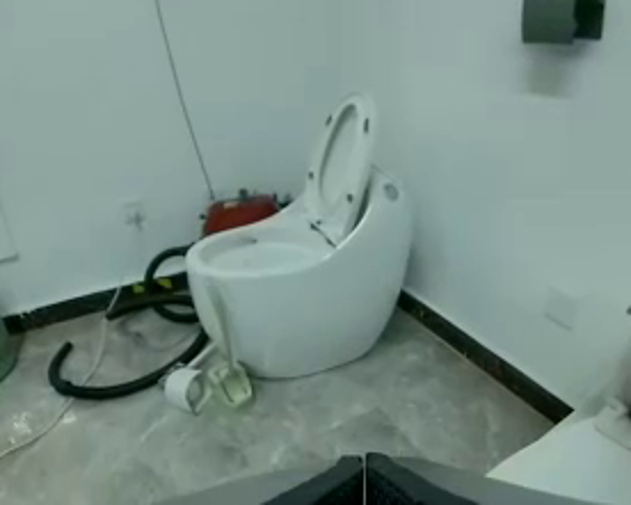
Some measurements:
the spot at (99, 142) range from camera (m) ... 1.225
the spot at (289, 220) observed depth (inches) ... 46.1
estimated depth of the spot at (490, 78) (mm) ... 834
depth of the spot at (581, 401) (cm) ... 72.9
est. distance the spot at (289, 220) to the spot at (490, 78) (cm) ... 75.2
